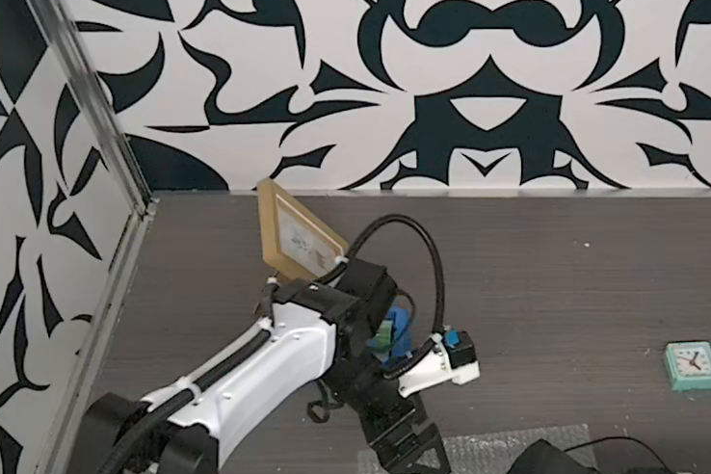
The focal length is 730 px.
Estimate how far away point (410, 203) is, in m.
1.25
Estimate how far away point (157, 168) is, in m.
1.23
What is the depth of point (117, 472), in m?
0.51
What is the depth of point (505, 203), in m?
1.23
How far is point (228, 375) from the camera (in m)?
0.54
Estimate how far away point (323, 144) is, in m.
1.19
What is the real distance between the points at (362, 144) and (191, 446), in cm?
80.0
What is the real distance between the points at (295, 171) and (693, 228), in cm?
68.4
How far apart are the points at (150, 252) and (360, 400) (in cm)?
61.3
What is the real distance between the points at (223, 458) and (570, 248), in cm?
77.0
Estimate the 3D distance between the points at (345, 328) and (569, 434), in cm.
42.1
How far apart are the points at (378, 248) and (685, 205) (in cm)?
53.1
